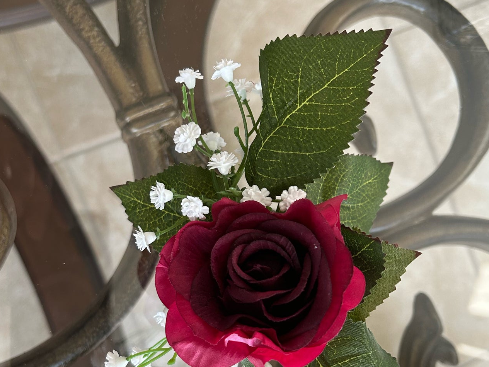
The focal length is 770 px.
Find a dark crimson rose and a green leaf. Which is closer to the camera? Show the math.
Dark crimson rose: pixel (258, 284), depth ≈ 25.3 cm
Green leaf: pixel (310, 104), depth ≈ 29.8 cm
Comparison: 25.3 < 29.8
Answer: dark crimson rose
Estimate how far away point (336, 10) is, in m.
0.40
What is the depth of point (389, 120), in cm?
42.4
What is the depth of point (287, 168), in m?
0.31
